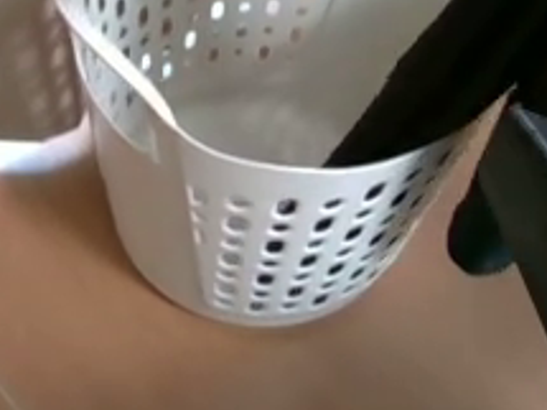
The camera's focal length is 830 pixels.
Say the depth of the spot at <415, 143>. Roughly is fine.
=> roughly 63 cm
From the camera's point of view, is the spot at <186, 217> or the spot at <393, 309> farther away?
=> the spot at <393, 309>
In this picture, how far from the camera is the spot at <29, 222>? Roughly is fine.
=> roughly 90 cm
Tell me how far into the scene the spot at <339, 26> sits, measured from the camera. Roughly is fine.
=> roughly 93 cm
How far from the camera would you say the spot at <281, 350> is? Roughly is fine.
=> roughly 85 cm
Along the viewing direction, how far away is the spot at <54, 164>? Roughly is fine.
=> roughly 95 cm
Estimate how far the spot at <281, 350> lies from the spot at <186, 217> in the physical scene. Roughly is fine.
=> roughly 25 cm
